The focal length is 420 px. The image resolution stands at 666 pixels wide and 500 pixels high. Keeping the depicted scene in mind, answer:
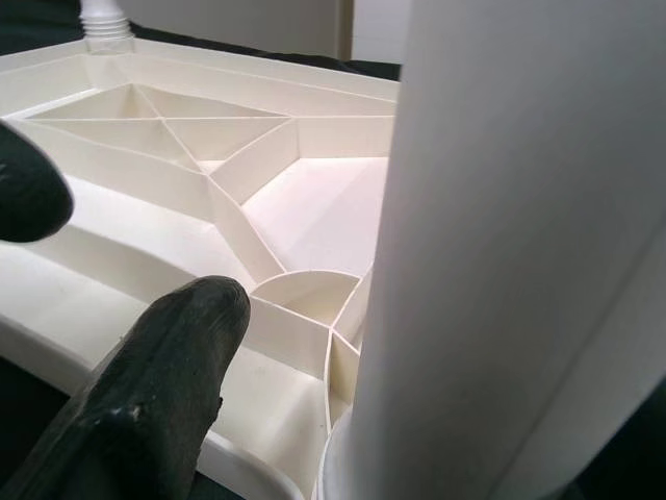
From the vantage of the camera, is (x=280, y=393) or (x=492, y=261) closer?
(x=492, y=261)

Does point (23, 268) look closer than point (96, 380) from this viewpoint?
No

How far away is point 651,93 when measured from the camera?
4.3cm

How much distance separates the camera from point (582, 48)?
43 millimetres

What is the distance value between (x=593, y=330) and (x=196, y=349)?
0.200ft

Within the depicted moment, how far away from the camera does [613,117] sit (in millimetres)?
45

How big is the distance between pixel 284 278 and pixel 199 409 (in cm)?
9.2

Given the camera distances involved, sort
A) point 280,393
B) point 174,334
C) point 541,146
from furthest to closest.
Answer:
point 280,393, point 174,334, point 541,146

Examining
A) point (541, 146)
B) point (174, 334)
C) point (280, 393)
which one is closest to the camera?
point (541, 146)

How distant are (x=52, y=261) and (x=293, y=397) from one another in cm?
13.6

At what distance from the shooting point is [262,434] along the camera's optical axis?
13.3cm

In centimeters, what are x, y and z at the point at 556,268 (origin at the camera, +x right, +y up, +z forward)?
(2.9, -0.3, 5.4)

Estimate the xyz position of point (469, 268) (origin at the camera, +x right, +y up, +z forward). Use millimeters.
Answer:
(18, -3, 56)

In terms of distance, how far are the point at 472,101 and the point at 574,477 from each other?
2.26 inches

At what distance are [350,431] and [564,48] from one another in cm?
6.4

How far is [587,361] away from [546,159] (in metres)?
0.032

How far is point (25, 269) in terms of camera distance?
0.631ft

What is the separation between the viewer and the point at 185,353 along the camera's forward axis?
0.068 meters

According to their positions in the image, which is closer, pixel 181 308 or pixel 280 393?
pixel 181 308

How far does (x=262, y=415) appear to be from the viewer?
0.138 metres

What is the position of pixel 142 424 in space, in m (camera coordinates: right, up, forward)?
(-0.026, -0.024, 0.056)

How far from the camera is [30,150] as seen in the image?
0.242 ft

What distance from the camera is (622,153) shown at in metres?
0.046
